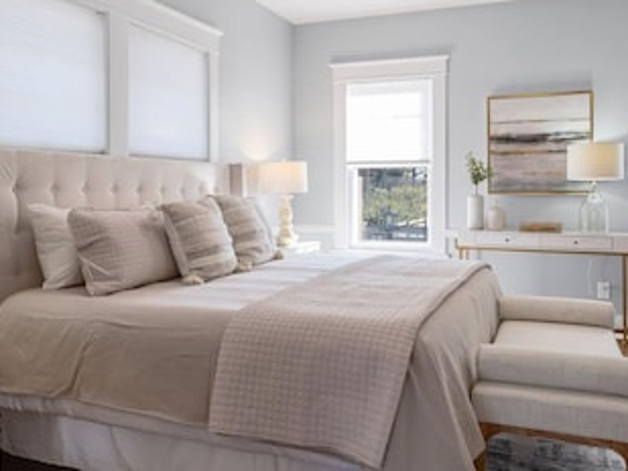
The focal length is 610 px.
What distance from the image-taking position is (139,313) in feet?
7.67

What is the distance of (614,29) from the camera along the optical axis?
459 centimetres

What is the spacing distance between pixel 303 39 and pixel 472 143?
6.16 ft

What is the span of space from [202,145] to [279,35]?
5.18 ft

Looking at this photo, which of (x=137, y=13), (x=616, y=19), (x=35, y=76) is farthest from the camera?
(x=616, y=19)

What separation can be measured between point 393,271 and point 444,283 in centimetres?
46

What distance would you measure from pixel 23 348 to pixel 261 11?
11.7 feet

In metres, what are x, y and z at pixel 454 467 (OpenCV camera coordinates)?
(0.41, 0.68, 1.82)

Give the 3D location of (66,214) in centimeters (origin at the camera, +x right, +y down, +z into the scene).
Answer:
(-116, -11, 290)

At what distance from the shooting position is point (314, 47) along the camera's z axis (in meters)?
5.59

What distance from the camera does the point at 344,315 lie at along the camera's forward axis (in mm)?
2075

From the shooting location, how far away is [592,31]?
183 inches

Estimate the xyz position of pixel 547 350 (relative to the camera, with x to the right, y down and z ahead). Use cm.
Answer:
(87, 42, 226)

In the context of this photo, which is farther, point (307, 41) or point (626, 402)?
point (307, 41)

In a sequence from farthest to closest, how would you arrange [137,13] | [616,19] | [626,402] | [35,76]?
[616,19]
[137,13]
[35,76]
[626,402]

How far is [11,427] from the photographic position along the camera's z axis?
2.66m

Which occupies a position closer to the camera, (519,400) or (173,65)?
(519,400)

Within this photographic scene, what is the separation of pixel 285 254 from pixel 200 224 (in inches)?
42.7

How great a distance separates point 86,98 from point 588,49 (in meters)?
3.78

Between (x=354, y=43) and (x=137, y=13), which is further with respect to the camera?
(x=354, y=43)

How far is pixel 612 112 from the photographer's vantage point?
15.3 feet

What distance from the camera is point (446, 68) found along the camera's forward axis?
5.13 metres

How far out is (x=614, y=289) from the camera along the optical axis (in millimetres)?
4679
